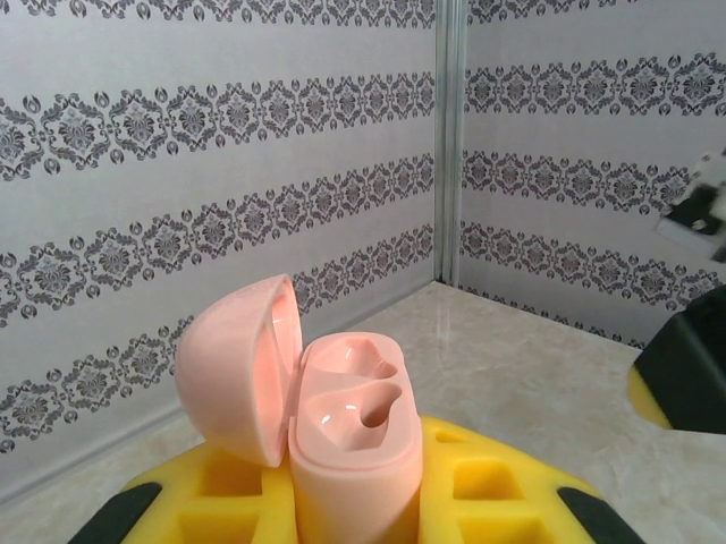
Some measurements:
* **pixel (x=82, y=479) distance from lens (cm):** 47
* **pixel (x=638, y=439) to the pink charging case at pixel (x=354, y=453) straight line (cm):** 53
* **pixel (x=217, y=286) z-depth (cm):** 58
* **pixel (x=660, y=302) z-depth (cm):** 64
* **extra camera distance pixel (x=136, y=30) compared to the pink charging case at pixel (x=354, y=453) (cm):** 38
* **camera range to pixel (x=235, y=54) (cm):** 52
* **more remote of pixel (x=651, y=120) and pixel (x=638, y=439):** pixel (x=651, y=120)
